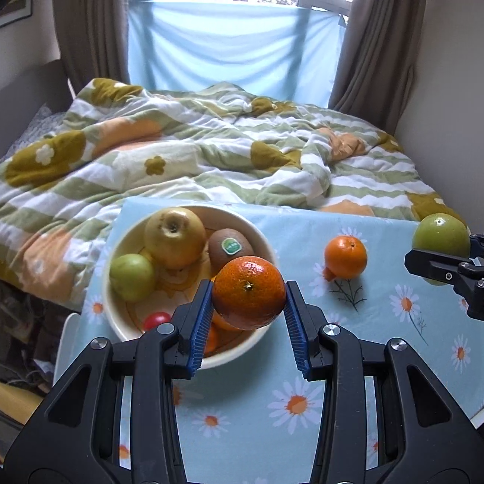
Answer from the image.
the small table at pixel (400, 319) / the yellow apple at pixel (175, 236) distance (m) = 0.306
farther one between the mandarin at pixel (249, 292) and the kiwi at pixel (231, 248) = kiwi
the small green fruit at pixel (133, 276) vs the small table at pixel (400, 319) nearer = small green fruit
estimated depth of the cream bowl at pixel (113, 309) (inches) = 7.9
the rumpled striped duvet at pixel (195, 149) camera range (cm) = 66.7
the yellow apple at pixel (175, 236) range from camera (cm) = 22.8
